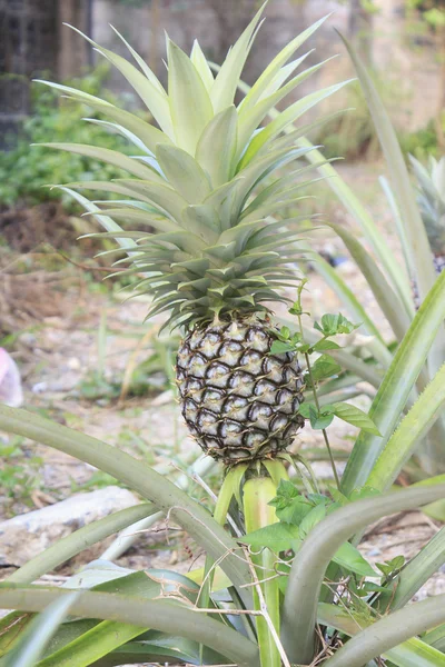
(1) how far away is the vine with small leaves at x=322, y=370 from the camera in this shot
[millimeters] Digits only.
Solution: 830
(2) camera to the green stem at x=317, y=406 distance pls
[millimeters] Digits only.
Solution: 807
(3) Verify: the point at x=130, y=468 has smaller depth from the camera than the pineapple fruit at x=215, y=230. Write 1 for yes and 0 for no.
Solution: 1
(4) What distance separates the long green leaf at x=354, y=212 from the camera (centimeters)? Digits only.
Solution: 117.8
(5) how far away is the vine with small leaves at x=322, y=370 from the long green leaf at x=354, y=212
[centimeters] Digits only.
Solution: 39.3
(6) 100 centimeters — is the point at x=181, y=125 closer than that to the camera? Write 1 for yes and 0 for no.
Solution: 1
